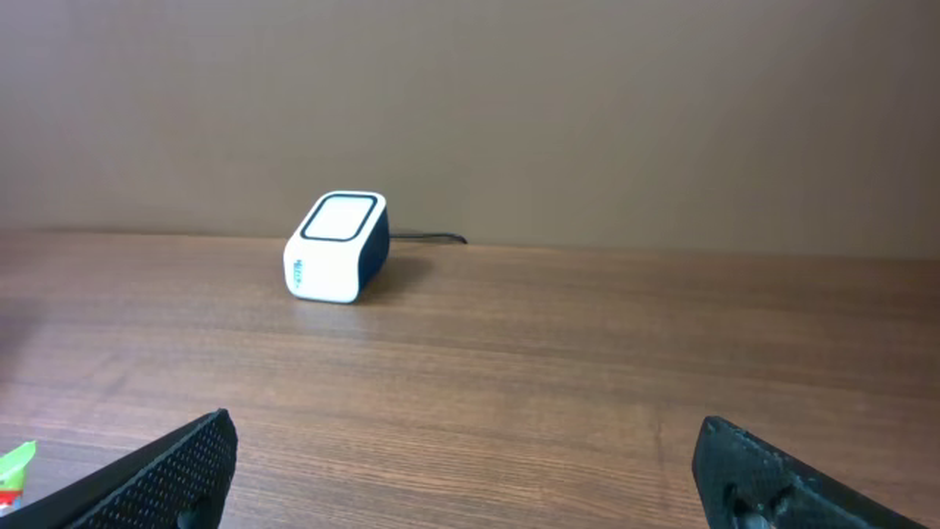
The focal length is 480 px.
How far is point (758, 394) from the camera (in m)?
0.361
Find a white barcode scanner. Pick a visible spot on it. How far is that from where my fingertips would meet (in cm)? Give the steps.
Where the fingertips would meet: pixel (464, 437), depth ≈ 9.5 cm
White barcode scanner: pixel (338, 244), depth ≈ 50.1 cm
Ahead = object depth − fingertip depth = 50.1 − 9.5 = 40.6 cm
Right of the fingertips ≈ -13.3 cm
Down from the fingertips ≈ -5.4 cm
Straight-line distance = √(ahead² + right² + down²) = √(40.6² + (-13.3)² + (-5.4)²) = 43.1 cm
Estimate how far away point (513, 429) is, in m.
0.339
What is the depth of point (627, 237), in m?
0.602
